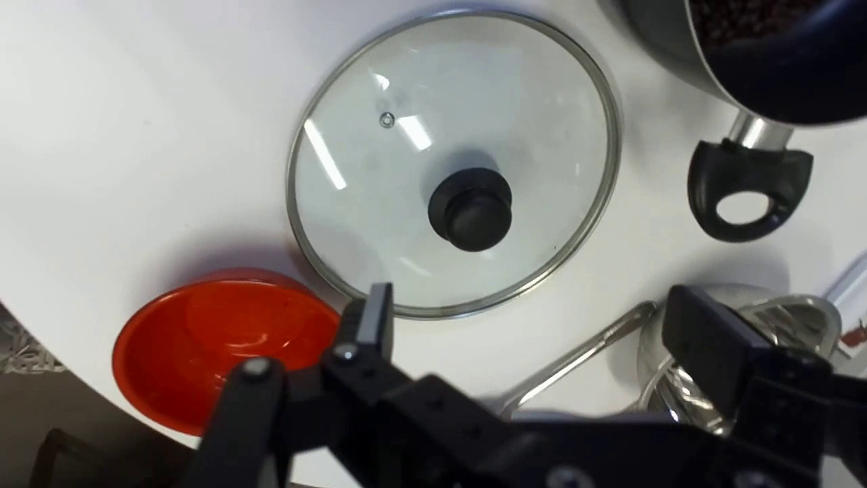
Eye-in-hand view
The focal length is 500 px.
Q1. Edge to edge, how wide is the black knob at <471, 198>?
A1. ~54 mm.

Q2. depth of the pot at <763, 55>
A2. ~342 mm.

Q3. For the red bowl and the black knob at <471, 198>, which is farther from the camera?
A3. The red bowl.

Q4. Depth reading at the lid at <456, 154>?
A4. ~355 mm.

